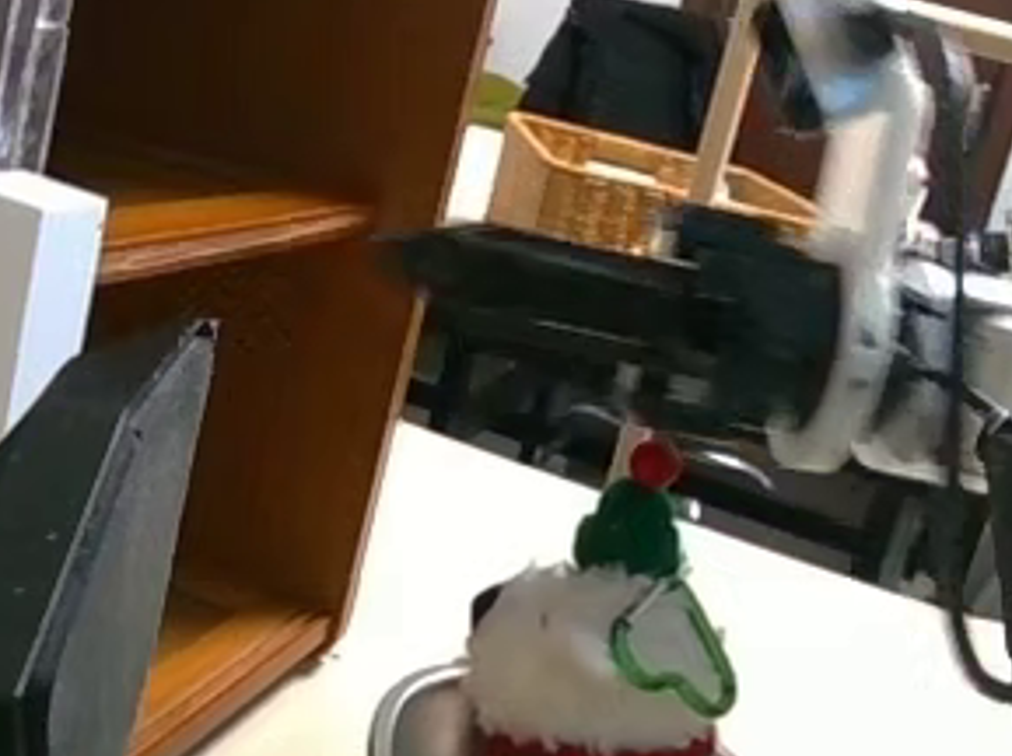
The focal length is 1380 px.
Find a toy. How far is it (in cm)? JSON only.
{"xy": [604, 684], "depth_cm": 34.9}
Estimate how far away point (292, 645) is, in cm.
48.1
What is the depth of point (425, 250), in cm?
35.1
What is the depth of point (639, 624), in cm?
34.9
